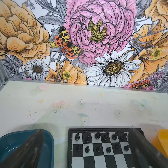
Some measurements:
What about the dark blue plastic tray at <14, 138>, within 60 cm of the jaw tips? Yes
